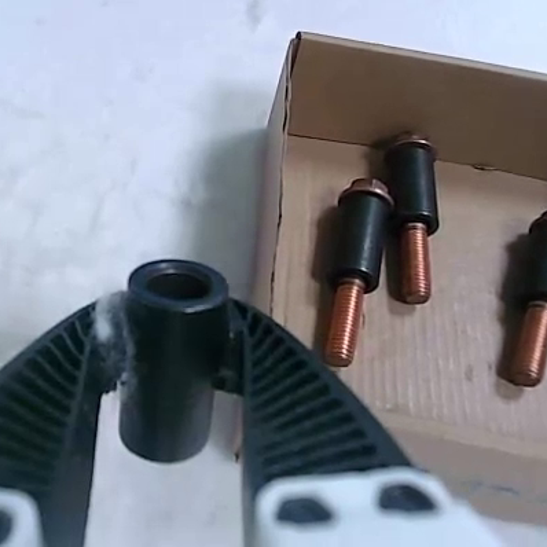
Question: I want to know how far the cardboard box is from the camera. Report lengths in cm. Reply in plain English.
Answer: It's roughly 23.9 centimetres from the lens.

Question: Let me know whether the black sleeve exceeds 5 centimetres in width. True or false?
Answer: False

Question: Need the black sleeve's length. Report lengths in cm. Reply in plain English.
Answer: around 4.2 centimetres

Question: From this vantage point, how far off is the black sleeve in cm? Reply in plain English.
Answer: The black sleeve sits about 11.8 centimetres away.

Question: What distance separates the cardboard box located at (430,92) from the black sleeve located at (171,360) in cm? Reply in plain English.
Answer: Estimated: 17.1 centimetres.

